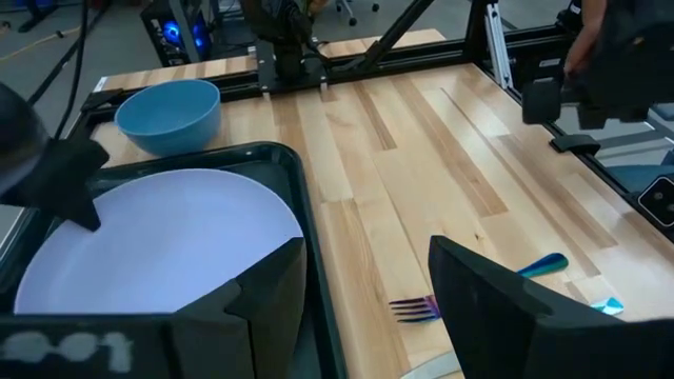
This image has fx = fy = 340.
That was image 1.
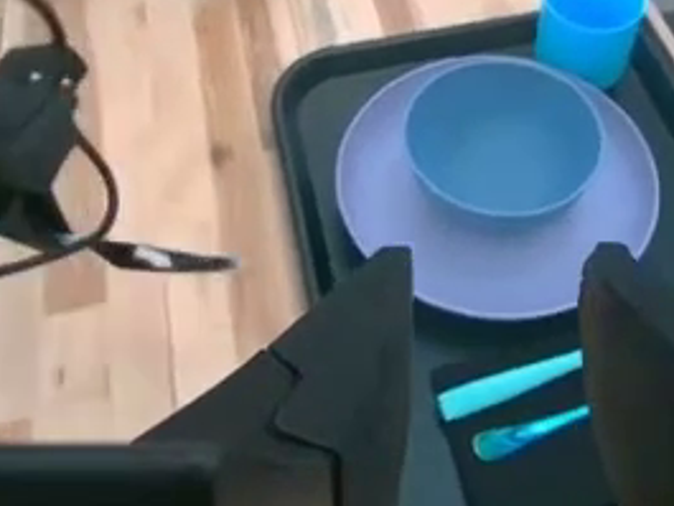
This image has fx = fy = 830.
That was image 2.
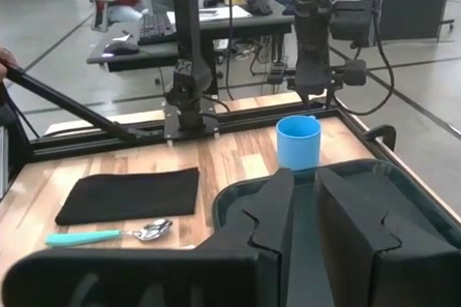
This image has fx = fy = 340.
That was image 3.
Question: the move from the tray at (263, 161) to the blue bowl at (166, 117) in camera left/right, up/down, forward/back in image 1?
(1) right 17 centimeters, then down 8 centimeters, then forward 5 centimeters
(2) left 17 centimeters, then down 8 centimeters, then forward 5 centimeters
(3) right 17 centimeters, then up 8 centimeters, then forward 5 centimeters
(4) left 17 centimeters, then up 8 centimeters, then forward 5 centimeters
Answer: 4

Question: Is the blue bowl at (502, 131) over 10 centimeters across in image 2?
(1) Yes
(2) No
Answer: 1

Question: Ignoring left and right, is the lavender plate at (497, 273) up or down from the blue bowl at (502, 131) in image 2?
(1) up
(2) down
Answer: 2

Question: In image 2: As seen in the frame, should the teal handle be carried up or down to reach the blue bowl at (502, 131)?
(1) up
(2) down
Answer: 1

